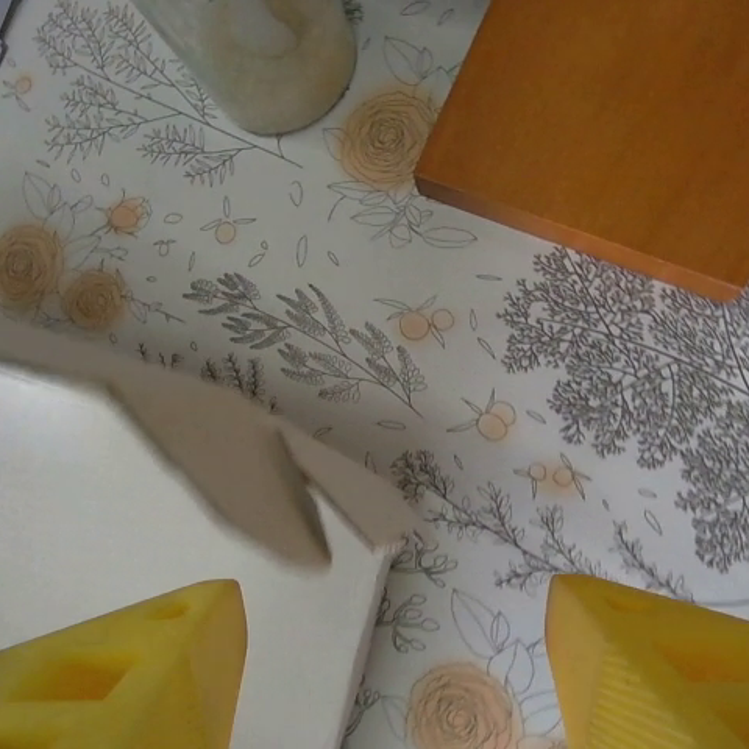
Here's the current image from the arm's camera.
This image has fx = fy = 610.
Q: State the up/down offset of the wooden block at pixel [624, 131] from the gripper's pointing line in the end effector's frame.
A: 5.9 cm up in the tool frame.
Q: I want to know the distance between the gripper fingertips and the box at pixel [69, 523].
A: Close to 20.7 cm.
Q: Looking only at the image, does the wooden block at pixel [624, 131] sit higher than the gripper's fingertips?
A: Yes.
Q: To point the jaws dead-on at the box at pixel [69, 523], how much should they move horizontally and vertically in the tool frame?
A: Go 13.2 cm left and 9.0 cm down.
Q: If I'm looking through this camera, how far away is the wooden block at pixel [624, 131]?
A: 20.9 cm from the camera.
